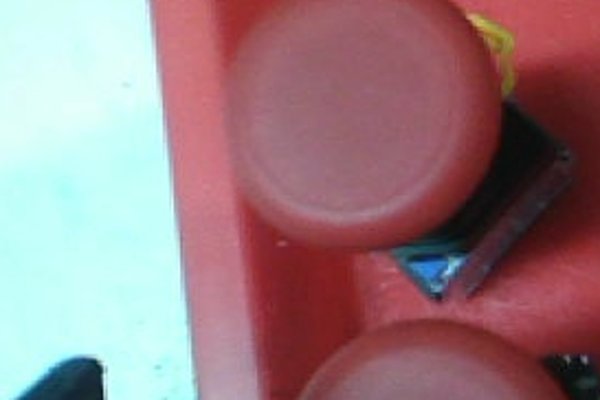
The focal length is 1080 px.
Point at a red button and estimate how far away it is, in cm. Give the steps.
Pixel: (361, 84)
Endpoints: (229, 110), (500, 110)
Size in pixels = 500 - 229 = 271 px
Real size: about 3.7 cm
Distance = focal length * real size / size in pixels = 1080 * 3.7 / 271 = 14.7 cm
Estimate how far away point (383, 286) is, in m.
0.215
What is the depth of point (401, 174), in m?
0.140
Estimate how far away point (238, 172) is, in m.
0.147
